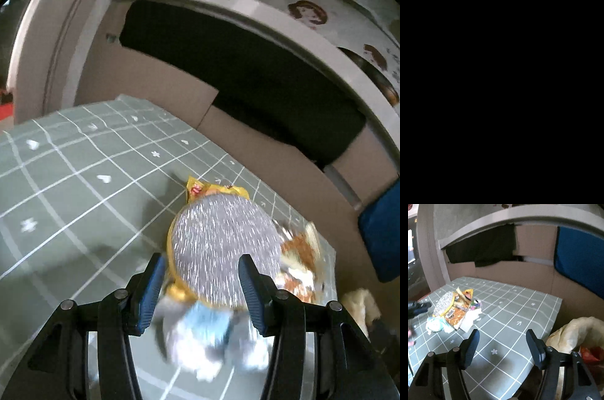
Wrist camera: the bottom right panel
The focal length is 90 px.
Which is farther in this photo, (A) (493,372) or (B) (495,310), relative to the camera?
(B) (495,310)

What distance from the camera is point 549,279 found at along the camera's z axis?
1.055 feet

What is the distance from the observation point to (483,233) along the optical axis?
0.35 m

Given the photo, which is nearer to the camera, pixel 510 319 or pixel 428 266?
pixel 510 319

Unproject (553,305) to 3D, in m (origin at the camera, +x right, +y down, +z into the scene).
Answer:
(0.165, 0.012, 0.296)

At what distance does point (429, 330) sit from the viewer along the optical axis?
21.2 cm

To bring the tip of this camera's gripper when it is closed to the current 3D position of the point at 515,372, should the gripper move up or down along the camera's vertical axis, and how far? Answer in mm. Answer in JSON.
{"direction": "down", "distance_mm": 88}

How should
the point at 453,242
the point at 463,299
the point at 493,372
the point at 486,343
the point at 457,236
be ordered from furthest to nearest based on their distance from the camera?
the point at 453,242 → the point at 457,236 → the point at 463,299 → the point at 486,343 → the point at 493,372

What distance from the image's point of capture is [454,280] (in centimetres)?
56.9

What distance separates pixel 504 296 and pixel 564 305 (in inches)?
9.85

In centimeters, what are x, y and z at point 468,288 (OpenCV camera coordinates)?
(-18.7, -6.8, 43.1)

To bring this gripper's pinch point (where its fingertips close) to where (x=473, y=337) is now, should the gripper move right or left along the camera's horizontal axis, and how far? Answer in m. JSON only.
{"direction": "left", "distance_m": 0.032}

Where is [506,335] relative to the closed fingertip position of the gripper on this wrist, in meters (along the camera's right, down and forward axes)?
(0.005, 0.036, 0.080)

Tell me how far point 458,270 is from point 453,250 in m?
0.17

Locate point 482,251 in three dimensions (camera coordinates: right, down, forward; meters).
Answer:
(-0.114, -0.258, 0.408)

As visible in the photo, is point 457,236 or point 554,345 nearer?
point 554,345

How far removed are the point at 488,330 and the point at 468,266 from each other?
0.50m

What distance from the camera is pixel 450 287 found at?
1.539ft

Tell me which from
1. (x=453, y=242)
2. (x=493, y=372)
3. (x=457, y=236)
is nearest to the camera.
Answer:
(x=493, y=372)

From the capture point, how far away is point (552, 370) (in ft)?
0.15

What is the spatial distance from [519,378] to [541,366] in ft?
0.37

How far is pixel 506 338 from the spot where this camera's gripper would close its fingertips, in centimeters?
8.5

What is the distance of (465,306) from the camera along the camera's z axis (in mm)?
233

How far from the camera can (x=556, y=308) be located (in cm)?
29.2

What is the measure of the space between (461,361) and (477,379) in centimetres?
11.5

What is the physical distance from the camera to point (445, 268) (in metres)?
0.75

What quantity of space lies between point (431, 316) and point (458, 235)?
0.51 meters
